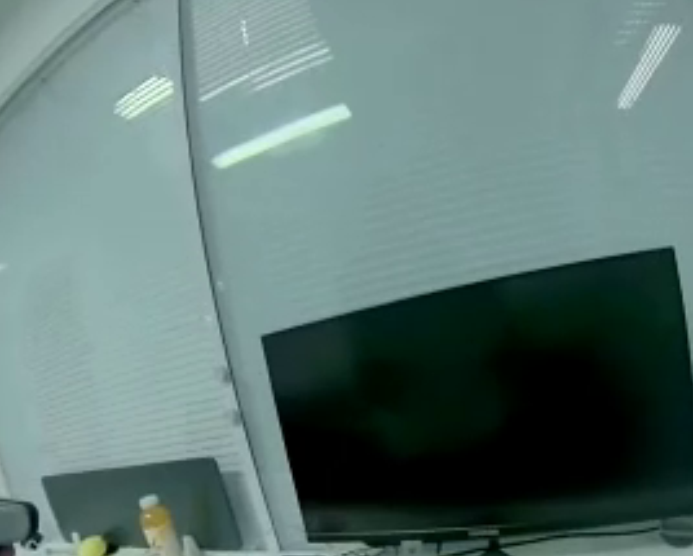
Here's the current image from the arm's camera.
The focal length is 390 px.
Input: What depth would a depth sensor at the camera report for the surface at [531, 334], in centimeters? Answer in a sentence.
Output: The surface at [531, 334] sits about 47.1cm away.
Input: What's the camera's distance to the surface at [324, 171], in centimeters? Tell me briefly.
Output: Close to 80.0cm.
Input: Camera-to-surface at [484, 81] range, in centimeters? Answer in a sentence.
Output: The camera is 71.8cm from the surface at [484, 81].
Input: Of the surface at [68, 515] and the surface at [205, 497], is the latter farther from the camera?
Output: nope
